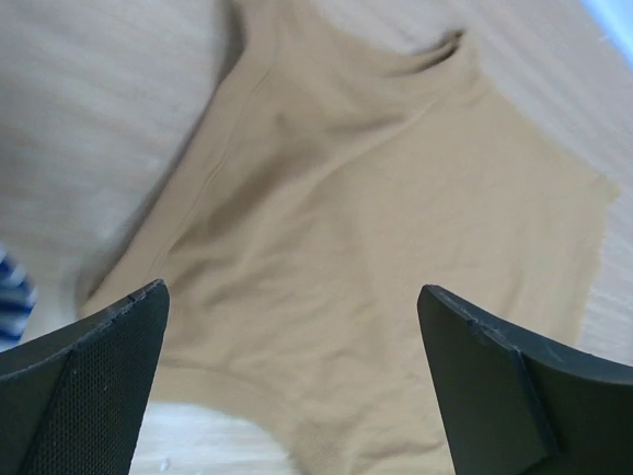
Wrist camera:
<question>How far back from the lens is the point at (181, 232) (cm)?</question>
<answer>24.2 centimetres or so.</answer>
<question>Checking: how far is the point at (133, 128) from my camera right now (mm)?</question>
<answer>It's roughly 222 millimetres from the lens.</answer>
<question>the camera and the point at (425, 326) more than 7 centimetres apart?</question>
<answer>Yes.</answer>
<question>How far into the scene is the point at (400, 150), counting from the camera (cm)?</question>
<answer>It's about 33.2 centimetres away.</answer>
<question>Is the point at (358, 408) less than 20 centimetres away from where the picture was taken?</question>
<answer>No.</answer>
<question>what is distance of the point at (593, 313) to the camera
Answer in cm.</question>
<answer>54.7 centimetres.</answer>
